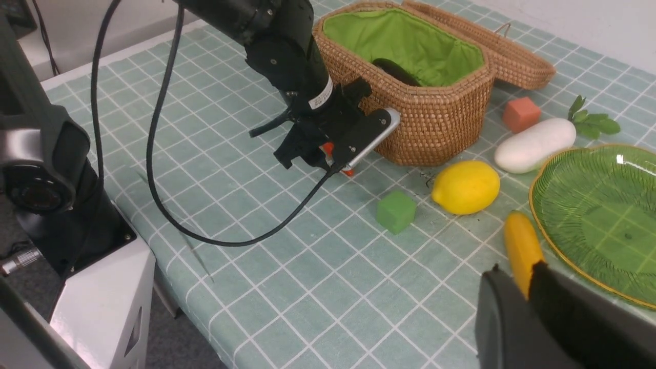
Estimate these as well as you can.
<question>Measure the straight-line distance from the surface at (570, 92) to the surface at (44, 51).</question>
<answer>Around 99.7 centimetres.</answer>
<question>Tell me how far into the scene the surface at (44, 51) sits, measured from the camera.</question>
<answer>Around 93.8 centimetres.</answer>
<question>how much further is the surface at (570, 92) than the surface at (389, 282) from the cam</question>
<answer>Around 24.3 centimetres.</answer>
